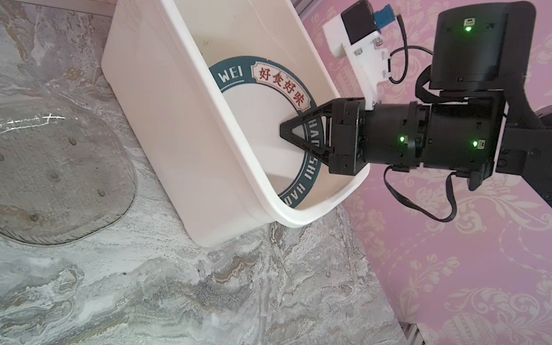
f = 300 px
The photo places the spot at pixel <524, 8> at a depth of 23.0 cm.
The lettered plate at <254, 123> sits 36.3 cm from the camera.
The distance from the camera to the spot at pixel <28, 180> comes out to 30.9 cm.
